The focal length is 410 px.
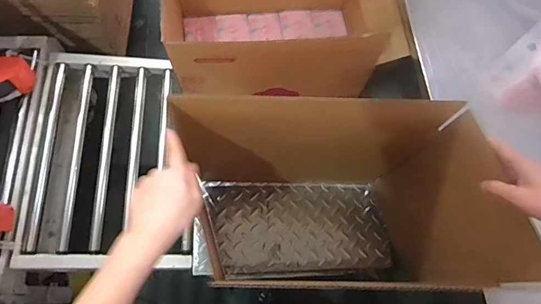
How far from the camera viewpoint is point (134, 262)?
0.43 m

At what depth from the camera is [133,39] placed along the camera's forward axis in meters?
1.61

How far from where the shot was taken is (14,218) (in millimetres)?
957

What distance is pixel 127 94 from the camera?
1.19 m

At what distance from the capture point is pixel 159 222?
0.46 m

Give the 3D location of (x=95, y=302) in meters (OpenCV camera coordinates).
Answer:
(-0.174, 0.149, 0.404)

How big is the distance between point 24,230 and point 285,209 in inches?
25.13

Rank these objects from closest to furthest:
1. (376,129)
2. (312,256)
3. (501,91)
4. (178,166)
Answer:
(178,166)
(376,129)
(501,91)
(312,256)

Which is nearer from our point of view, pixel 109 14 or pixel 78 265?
pixel 78 265

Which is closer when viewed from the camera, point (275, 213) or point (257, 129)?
point (257, 129)

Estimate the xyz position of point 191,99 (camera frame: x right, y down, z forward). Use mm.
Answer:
(-120, -80, 610)

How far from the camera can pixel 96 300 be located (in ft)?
1.33

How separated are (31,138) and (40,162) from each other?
6.8cm

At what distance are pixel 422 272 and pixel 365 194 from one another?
24.4cm

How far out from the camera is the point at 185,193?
1.582ft

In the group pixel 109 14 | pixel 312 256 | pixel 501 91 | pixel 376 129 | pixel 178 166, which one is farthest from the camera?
pixel 109 14

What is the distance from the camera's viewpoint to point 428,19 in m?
0.99

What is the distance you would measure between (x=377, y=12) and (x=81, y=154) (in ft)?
2.69

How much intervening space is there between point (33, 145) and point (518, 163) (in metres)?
1.06

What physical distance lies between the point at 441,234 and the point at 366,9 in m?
0.52

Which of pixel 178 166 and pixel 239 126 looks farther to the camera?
pixel 239 126

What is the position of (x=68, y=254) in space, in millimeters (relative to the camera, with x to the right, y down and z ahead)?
(-488, 248, 977)

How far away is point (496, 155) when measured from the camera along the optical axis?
1.829 feet
